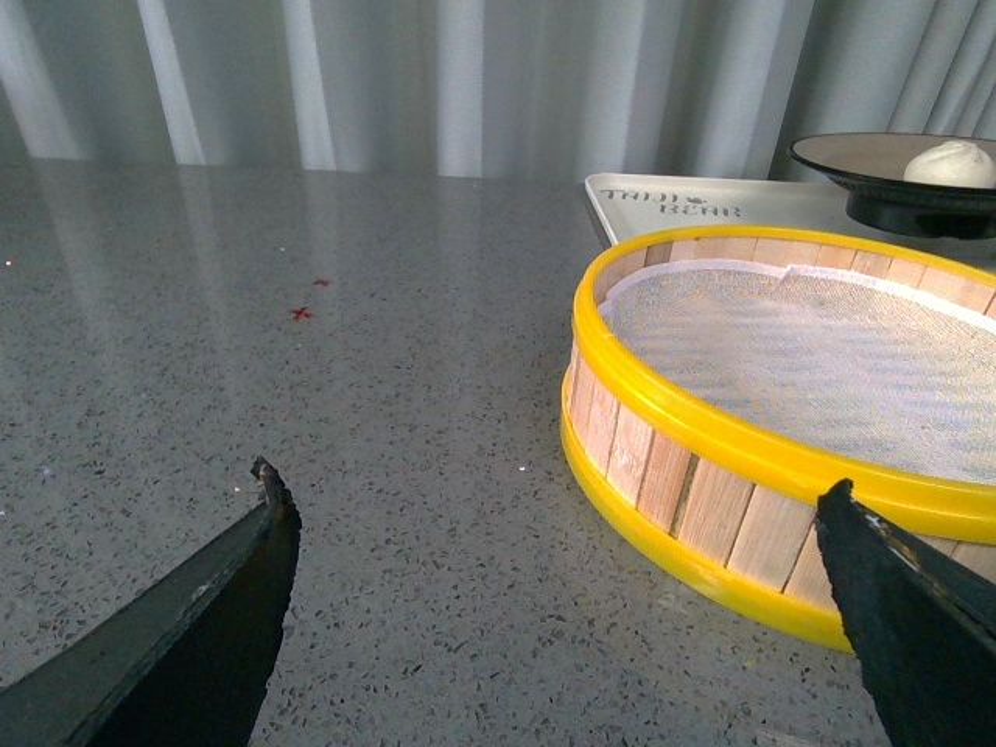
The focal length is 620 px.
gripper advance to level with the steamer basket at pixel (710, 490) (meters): 0.07
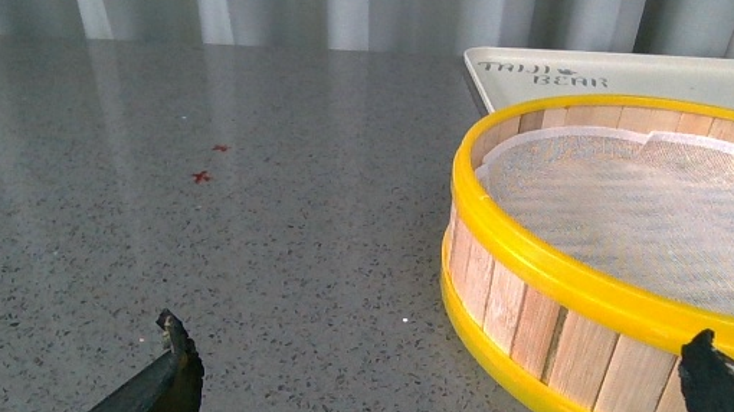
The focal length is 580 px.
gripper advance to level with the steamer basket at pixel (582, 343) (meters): 0.07
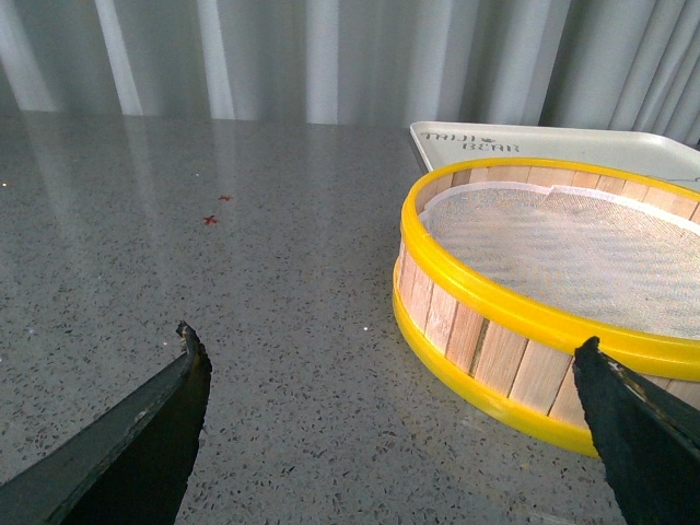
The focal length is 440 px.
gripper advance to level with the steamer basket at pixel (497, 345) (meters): 0.07
